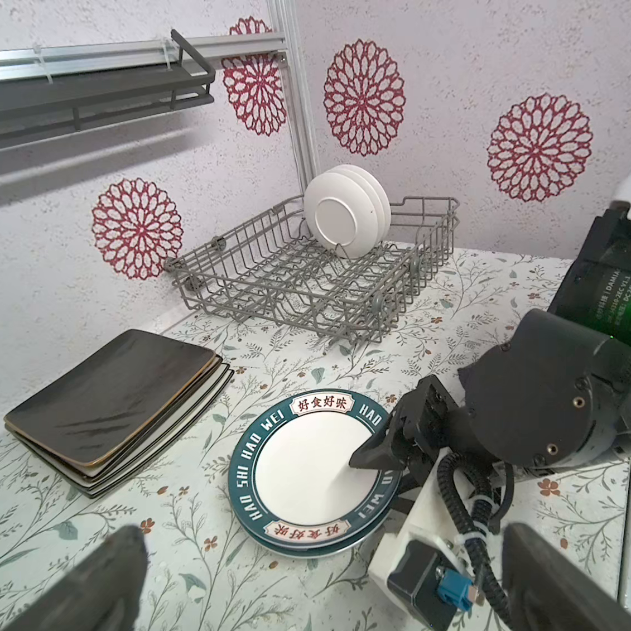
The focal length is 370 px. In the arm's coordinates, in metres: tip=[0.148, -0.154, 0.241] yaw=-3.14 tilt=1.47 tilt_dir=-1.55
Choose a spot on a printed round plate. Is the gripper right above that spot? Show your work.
Printed round plate: at (310, 505)
Where the gripper would land: below the picture
Error right in the picture ~ -0.053 m
Error up in the picture ~ 0.168 m
Picture right, in the arm's axes = (cos(yaw), sin(yaw)) = (cos(-3.14), sin(-3.14)) = (-1.000, -0.002)
Picture up, in the arm's axes = (-sin(yaw), cos(yaw)) = (0.002, -1.000)
Move = error right * picture right + error up * picture up = -0.053 * (-1.000, -0.002) + 0.168 * (0.002, -1.000) = (0.053, -0.168) m
Goal = tip + move = (0.148, -0.154) + (0.053, -0.168) = (0.201, -0.322) m
Length of the move = sqrt(0.053**2 + (-0.168)**2) = 0.176 m
Lined up (within 0.02 m)? 0.176 >= 0.02, so no
